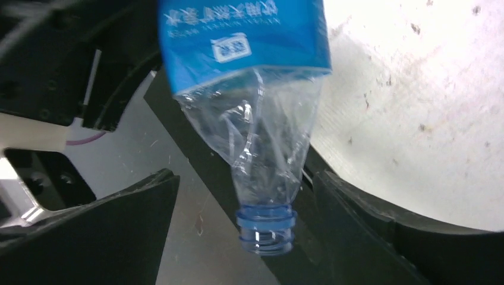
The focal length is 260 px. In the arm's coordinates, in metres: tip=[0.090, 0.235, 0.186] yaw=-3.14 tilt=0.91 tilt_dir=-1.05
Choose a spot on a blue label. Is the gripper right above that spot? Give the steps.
Blue label: pixel (224, 35)
Going straight down, the gripper lands at: (329, 143)
Gap right in the picture ≈ 0.010 m (as if seen from straight overhead; perspective puts the point's pixel left of the landing spot)
Gap up in the picture ≈ 0.068 m
Picture right, in the arm's axes = (cos(yaw), sin(yaw)) = (cos(-3.14), sin(-3.14)) = (-1.000, -0.002)
Picture up, in the arm's axes = (-sin(yaw), cos(yaw)) = (0.002, -1.000)
Move = gap right · picture right + gap up · picture up = 0.010 · (-1.000, -0.002) + 0.068 · (0.002, -1.000) = (-0.010, -0.068) m
Goal = tip + move = (0.090, 0.235) + (-0.010, -0.068) = (0.080, 0.167) m
Distance to move = √((-0.010)² + (-0.068)²) = 0.069 m
Lined up (within 0.02 m)? 0.069 ≥ 0.02, so no
